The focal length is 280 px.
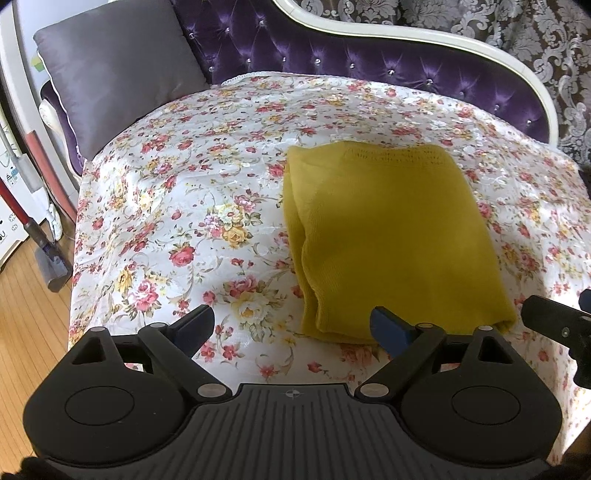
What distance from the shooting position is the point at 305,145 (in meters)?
0.369

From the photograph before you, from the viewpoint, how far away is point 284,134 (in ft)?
1.250

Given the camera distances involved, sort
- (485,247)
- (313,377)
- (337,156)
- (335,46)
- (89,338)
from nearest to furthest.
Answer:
(89,338)
(313,377)
(485,247)
(337,156)
(335,46)

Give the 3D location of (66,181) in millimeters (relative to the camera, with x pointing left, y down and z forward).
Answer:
(700, -206, 626)

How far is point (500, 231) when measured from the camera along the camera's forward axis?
26.3 centimetres

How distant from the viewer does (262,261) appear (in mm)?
242

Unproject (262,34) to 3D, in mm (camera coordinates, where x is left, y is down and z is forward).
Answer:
(78, -576, 580)

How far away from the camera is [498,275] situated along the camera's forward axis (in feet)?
0.674

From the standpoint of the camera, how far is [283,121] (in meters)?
0.427

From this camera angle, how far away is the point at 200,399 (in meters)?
0.057

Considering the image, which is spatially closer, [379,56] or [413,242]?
[413,242]

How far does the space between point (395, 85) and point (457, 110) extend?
0.154m

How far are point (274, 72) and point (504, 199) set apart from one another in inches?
23.82

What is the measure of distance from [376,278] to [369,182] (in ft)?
0.363

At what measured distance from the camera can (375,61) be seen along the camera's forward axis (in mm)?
547

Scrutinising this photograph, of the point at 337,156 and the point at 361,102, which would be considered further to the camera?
the point at 361,102

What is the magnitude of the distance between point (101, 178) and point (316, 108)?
0.422 metres

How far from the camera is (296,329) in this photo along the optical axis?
197mm

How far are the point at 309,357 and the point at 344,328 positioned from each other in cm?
3.2

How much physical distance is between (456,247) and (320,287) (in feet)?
0.467

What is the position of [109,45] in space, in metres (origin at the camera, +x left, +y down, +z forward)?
(0.382, -0.424, 0.362)

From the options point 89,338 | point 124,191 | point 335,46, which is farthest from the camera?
point 335,46

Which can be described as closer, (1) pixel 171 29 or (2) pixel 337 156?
(2) pixel 337 156
